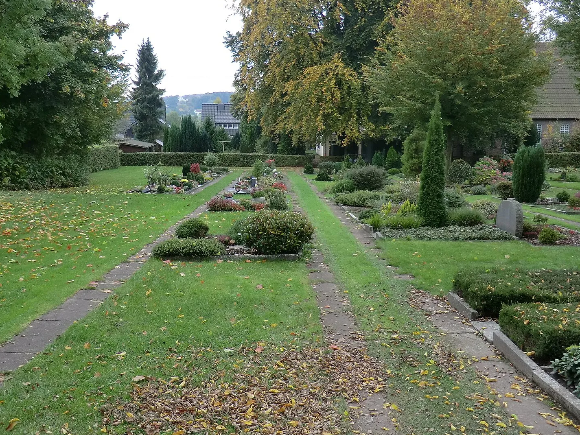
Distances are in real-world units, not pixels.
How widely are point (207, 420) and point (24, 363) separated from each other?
211 centimetres

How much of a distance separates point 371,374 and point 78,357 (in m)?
2.92

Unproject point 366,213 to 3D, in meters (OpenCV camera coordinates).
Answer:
(2.17, -0.14, 13.76)

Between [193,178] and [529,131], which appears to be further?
[529,131]

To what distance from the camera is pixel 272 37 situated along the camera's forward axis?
27354mm

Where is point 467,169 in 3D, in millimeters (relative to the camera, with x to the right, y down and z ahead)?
(8814, -2474, 24120)

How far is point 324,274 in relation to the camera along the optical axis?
830 cm

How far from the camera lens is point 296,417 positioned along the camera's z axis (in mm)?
3860

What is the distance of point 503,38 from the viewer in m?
17.6

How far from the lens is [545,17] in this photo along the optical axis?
14445 millimetres

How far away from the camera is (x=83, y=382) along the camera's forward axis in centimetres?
419

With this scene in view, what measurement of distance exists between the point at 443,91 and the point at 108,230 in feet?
41.1

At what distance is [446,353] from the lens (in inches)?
209

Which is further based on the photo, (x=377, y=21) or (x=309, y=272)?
(x=377, y=21)

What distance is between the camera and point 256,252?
9.30m

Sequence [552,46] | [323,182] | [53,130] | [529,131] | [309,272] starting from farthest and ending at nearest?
[529,131] > [323,182] > [53,130] > [552,46] > [309,272]

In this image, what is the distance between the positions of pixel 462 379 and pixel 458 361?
414mm

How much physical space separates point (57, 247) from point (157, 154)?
31475 mm

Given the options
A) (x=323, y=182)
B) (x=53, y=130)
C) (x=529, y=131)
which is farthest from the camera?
(x=529, y=131)

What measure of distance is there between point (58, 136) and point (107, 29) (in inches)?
204

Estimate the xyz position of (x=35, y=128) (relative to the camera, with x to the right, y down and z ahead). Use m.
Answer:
(-10.92, -3.82, 19.08)

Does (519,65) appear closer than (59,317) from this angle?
No

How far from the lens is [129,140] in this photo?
157 feet
